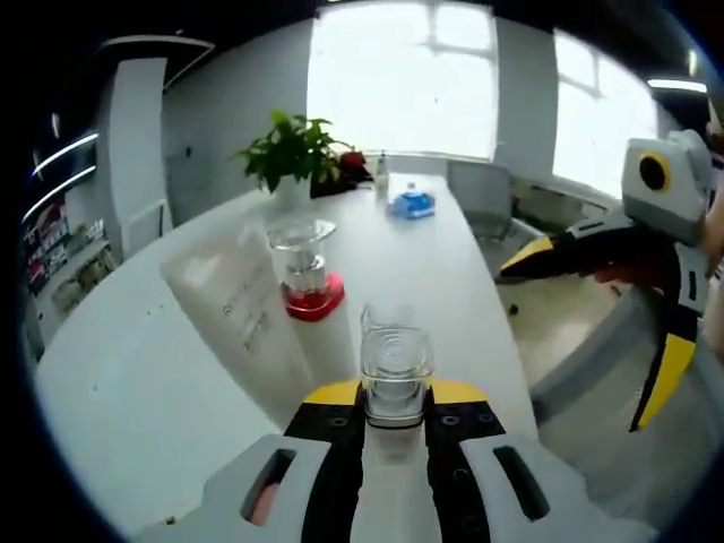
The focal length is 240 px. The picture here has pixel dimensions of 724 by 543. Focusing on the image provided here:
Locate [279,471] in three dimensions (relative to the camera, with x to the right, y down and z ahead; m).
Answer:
(-0.030, 0.055, 0.046)

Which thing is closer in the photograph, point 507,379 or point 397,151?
point 507,379

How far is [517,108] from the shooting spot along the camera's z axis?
140.6 cm

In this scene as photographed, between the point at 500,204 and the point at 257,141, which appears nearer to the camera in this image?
the point at 257,141

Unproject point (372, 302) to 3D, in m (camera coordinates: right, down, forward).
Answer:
(-0.018, 0.034, 0.338)

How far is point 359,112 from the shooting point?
1695 mm

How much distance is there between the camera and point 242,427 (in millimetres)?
165

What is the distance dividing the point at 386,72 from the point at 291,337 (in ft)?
7.32

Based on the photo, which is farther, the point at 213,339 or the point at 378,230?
the point at 378,230

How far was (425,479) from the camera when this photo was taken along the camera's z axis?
0.14 meters

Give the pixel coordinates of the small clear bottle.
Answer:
(396,375)

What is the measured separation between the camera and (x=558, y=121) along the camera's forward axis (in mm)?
1398

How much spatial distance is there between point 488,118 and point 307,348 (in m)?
2.19

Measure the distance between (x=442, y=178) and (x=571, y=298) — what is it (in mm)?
1441

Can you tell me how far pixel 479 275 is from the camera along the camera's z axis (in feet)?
1.32

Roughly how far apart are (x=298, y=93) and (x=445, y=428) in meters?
2.45

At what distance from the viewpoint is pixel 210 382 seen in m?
0.20

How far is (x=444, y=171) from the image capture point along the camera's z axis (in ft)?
6.08
